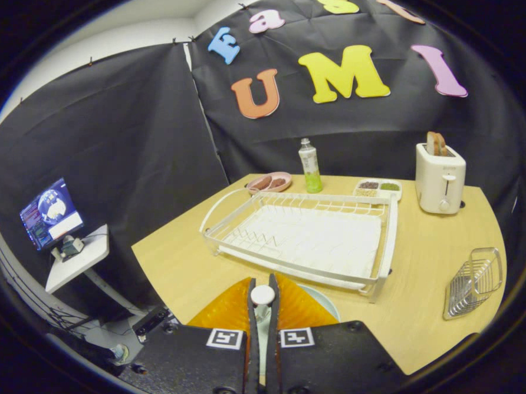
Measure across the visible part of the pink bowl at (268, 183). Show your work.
Physical size: about 20.5 cm
Opposite edges: (246, 184), (292, 180)
Size in pixels = sqrt((292 - 246)^2 + (184 - 180)^2) = 46 px
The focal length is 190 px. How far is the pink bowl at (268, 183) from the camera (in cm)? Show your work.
Depth = focal length * physical size / size in pixels = 190 * 20.5 / 46 = 84.7 cm
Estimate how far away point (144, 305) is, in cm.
84.6
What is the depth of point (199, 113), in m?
1.007
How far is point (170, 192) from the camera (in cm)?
99.4
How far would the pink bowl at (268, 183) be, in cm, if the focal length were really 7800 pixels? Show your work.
Depth = focal length * physical size / size in pixels = 7800 * 20.5 / 46 = 3476.1 cm
